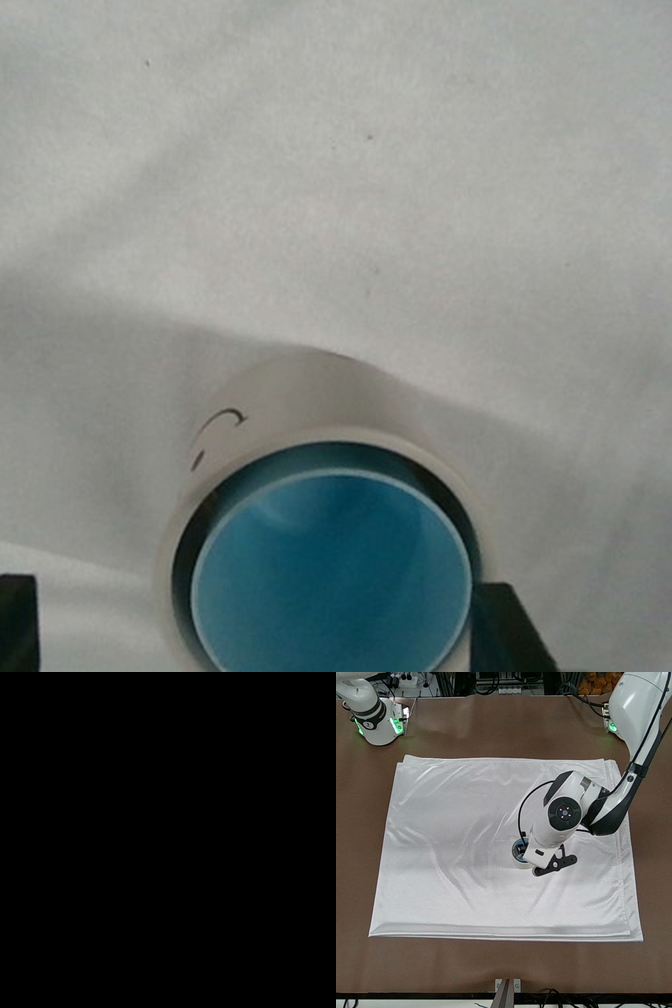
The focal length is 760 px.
How far left or right should I steer the arm to line up with the cloth at [298, 89] (centimeters)? 0.8 centimetres to the right
Suppose you drive the end effector forward by 20 centimetres. Would you still come up short of the cloth at [298, 89]? True or false? false
Figure out the distance from the fingertips to the mug at [260, 411]. Use centimeters. 7.2 centimetres
What is the up/down distance the TCP must travel in the tool frame to align with the cloth at [298, 89] (centimeters)? 13.5 centimetres up
